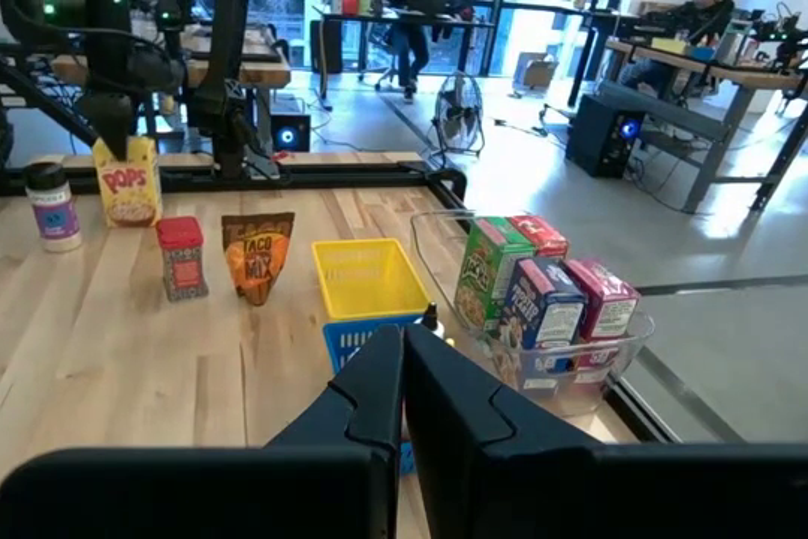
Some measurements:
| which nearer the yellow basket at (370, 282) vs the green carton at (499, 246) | green carton |
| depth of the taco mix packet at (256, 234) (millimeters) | 546 |
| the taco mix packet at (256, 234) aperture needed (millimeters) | 66 |
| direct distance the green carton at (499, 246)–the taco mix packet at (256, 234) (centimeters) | 26.2 |
